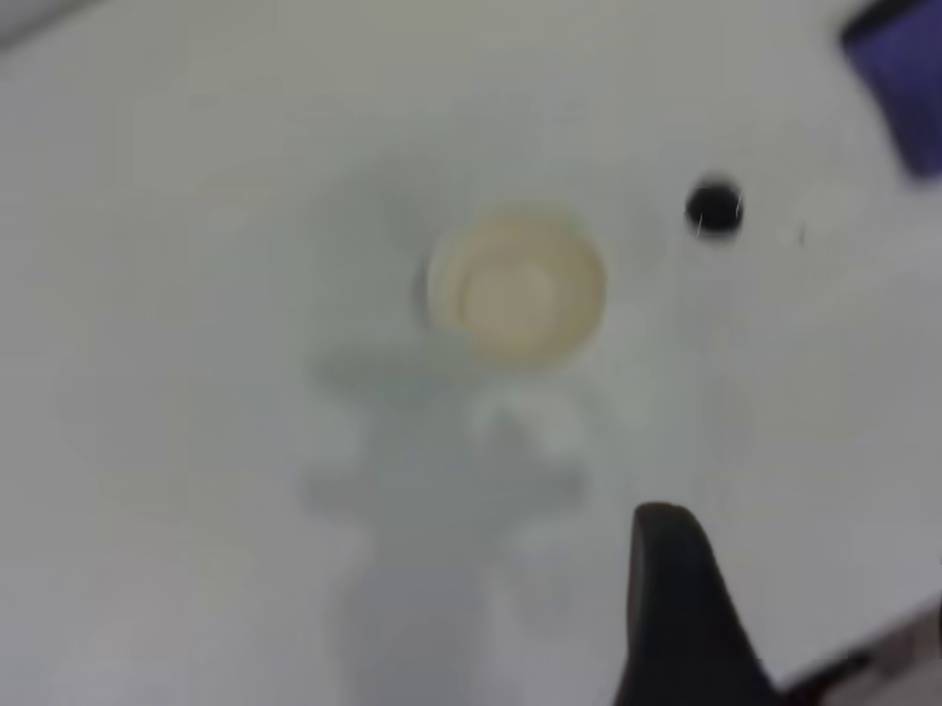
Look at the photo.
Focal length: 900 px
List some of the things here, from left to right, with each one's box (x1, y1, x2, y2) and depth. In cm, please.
small black round object: [686, 179, 745, 240], 56.3 cm
dark blue cloth: [842, 0, 942, 178], 57.0 cm

